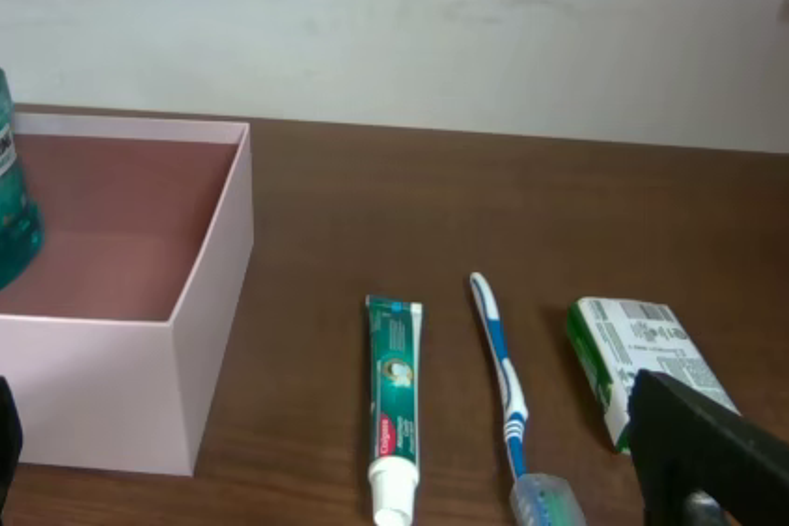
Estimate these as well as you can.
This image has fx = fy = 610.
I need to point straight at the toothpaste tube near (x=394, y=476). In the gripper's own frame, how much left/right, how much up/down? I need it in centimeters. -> Right by 3.6 centimeters, then down by 14.6 centimeters.
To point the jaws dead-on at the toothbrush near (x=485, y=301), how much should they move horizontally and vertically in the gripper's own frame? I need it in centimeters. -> Right by 10.7 centimeters, then down by 14.5 centimeters.
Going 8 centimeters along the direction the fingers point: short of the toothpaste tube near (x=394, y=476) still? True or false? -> True.
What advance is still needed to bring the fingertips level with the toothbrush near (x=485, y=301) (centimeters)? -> 23.6 centimeters.
